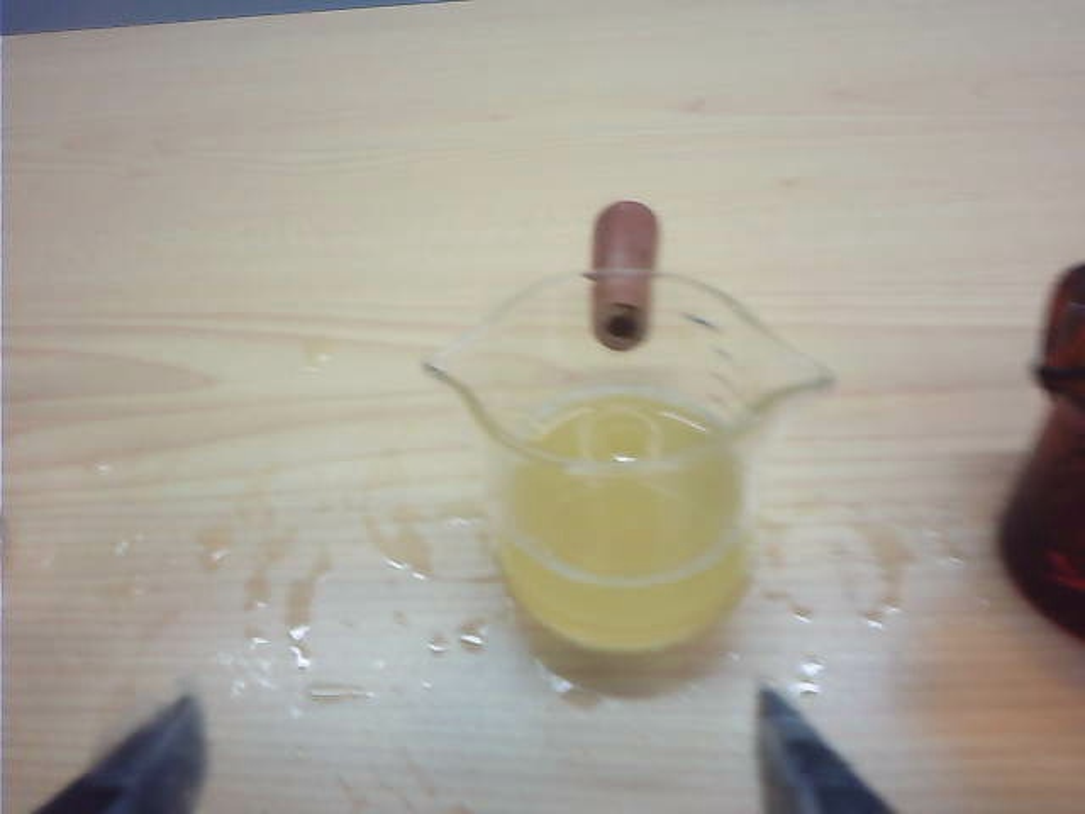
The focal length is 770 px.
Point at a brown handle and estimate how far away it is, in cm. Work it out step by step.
Location: (628, 233)
Opposite edges: (592, 272), (650, 278)
Span in pixels = √((650 − 592)² + (278 − 272)²) = 58 px
True span ≈ 1.4 cm
Depth = focal length × true span / span in pixels = 770 × 1.4 / 58 = 18.6 cm
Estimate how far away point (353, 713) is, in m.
0.15
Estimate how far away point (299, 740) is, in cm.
15.1
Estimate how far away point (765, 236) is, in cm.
27.4
